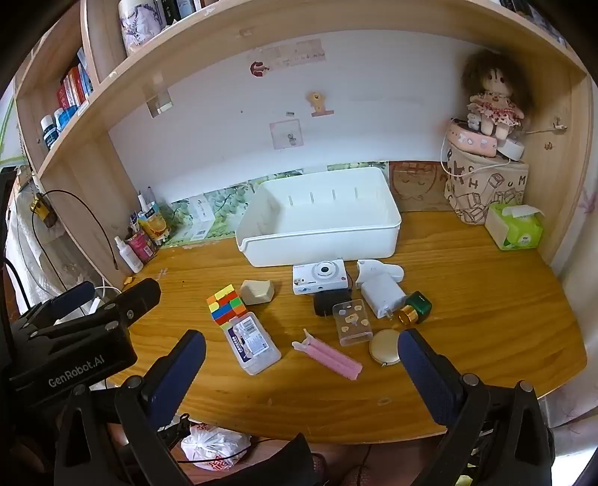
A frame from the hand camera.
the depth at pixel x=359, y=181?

0.545 metres

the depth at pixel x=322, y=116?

0.447 metres

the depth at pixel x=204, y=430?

0.695 metres

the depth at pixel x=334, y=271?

0.376 metres

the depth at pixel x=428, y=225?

0.462 metres

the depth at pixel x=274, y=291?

0.424 metres

